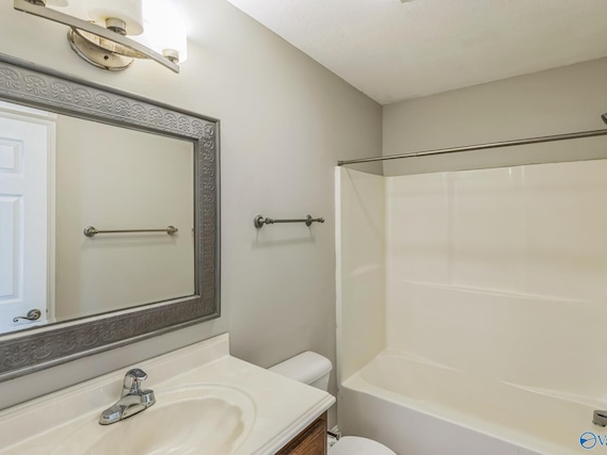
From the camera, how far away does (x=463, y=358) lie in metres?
2.31

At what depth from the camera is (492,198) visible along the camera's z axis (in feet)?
7.24

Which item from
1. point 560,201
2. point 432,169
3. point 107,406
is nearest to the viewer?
point 107,406

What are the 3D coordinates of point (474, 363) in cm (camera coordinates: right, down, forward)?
(121, 96, 227)

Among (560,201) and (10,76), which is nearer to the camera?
(10,76)

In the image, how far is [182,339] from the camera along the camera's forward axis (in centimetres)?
124

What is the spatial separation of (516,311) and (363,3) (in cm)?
206

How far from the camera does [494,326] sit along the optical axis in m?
2.21

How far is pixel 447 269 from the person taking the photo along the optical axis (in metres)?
2.39

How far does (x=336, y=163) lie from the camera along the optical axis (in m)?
2.10

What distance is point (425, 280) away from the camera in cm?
248

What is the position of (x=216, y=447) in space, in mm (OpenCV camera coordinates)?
(-263, 660, 962)

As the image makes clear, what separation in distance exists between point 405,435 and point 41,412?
5.72 feet

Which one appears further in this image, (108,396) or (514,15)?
(514,15)

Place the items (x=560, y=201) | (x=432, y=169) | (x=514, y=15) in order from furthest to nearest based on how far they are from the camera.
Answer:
(x=432, y=169)
(x=560, y=201)
(x=514, y=15)

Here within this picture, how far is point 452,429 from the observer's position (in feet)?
5.48

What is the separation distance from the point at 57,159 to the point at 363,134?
196 centimetres

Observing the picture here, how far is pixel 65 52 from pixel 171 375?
109 centimetres

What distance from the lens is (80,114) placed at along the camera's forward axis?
0.96m

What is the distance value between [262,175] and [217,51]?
1.82ft

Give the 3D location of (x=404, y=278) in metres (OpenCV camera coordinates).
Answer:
(0.81, 0.41, 2.56)

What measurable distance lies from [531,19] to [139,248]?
2.03m

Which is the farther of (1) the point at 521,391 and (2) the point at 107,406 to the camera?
(1) the point at 521,391
